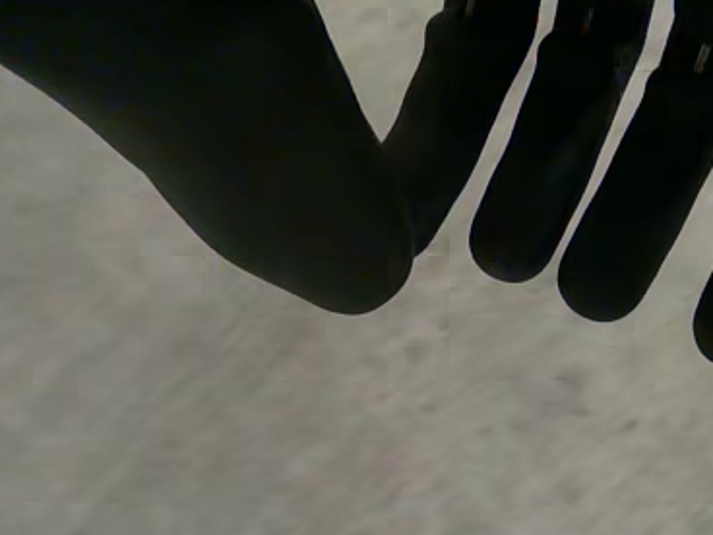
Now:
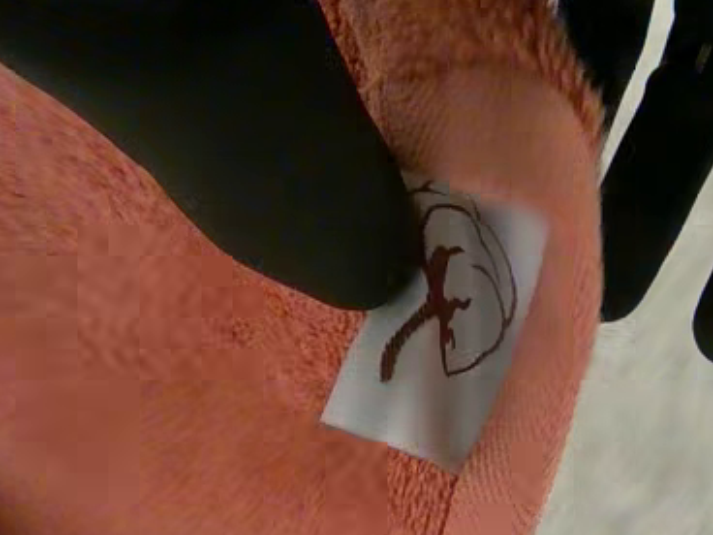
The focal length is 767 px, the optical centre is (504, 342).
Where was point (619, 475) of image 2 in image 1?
out of view
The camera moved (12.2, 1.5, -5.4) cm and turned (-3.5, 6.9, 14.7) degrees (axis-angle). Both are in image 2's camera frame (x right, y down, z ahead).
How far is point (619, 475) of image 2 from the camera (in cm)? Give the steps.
Match in image 1: out of view, so can't triangulate
Depth by eye: about 50.5 cm
